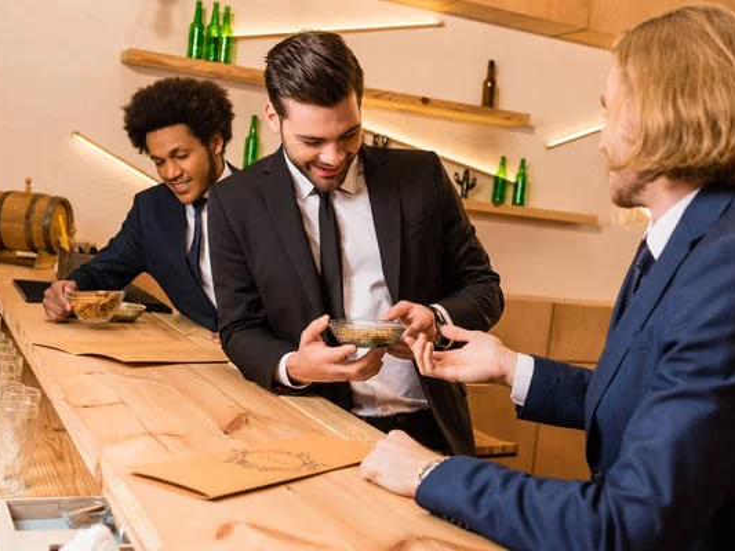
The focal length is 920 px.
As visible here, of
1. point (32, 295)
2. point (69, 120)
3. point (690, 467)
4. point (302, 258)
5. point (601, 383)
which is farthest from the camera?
point (69, 120)

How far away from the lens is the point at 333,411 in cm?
202

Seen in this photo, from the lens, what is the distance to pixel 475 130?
5.39 meters

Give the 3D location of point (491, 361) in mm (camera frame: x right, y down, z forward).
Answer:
(247, 172, 1825)

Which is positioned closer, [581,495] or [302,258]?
[581,495]

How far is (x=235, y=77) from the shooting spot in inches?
183

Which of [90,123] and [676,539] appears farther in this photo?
[90,123]

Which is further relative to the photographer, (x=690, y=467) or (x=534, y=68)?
(x=534, y=68)

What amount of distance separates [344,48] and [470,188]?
10.1ft

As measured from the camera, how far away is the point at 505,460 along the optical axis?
4.93 metres

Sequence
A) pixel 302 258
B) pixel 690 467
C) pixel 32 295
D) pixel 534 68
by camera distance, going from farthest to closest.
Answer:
pixel 534 68, pixel 32 295, pixel 302 258, pixel 690 467

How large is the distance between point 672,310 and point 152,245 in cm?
246

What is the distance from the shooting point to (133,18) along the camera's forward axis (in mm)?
4501

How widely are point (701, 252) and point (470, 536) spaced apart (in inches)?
20.1

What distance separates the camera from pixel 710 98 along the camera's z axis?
1306 millimetres

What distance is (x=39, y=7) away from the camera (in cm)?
433

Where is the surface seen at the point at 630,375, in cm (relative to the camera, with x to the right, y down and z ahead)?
(39, 15, 137)

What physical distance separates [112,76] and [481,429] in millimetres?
2654

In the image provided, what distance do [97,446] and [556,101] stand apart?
4511mm

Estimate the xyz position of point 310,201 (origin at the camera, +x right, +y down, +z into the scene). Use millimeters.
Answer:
(-151, -197, 2452)

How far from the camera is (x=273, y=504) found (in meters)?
1.35

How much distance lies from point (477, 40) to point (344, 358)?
3.71 metres

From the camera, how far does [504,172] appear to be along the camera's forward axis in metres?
5.40
